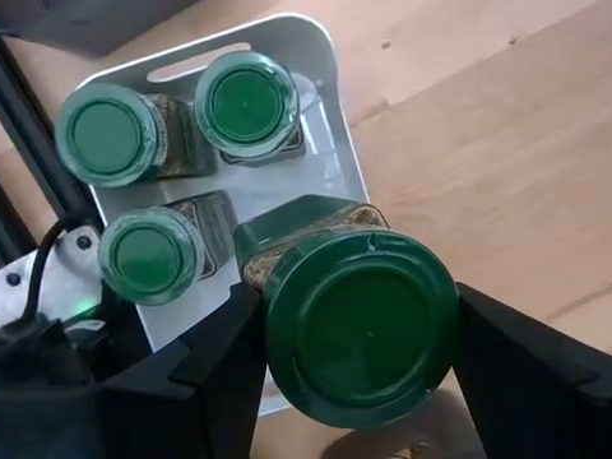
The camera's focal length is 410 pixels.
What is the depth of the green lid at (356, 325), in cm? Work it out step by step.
Real size ~ 4.3 cm
Edge pixels: (265, 325), (458, 325)
Size in pixels = 458 - 265 = 193 px
Distance from the camera = focal length * real size / size in pixels = 410 * 4.3 / 193 = 9.1 cm
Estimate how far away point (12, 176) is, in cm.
27.9
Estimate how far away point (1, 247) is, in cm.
26.9
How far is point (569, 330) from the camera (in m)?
0.307
